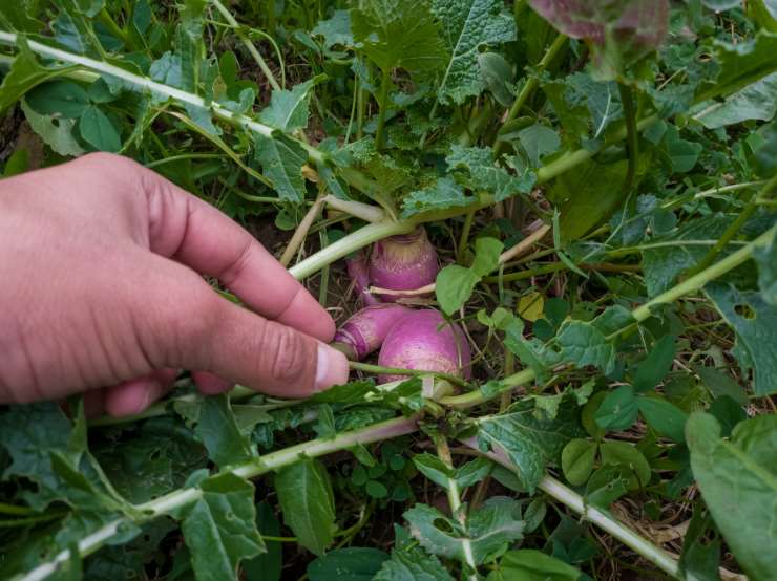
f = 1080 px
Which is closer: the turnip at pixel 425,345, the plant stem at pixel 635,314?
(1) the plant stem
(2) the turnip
(1) the plant stem
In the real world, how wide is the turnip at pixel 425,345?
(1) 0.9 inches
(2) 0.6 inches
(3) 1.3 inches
(3) 1.3 inches
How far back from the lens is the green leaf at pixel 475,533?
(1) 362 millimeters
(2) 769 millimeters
(1) 362 millimeters
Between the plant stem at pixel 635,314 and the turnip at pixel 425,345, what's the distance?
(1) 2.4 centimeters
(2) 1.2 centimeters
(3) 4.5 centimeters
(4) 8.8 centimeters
(4) 8.8 centimeters
